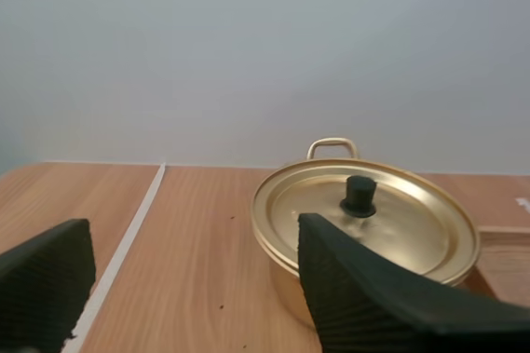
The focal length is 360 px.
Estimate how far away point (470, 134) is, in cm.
46.6
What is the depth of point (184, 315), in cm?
28.7
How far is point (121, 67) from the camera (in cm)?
46.0
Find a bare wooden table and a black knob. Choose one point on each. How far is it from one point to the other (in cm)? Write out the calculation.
Bare wooden table: at (185, 305), depth ≈ 29.7 cm
Black knob: at (360, 196), depth ≈ 27.3 cm
Offset in the image plane ≈ 16.4 cm
Depth offset = 29.7 − 27.3 = 2.4 cm
Straight-line distance = √(offset in the image plane² + depth offset²) = √(16.4² + 2.4²) = 16.6 cm
